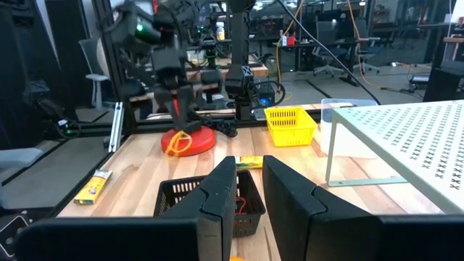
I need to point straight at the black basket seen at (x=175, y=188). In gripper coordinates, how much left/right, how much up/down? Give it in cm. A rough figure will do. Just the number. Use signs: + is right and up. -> -11, -18
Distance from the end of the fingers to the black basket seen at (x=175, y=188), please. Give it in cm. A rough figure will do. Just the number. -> 32
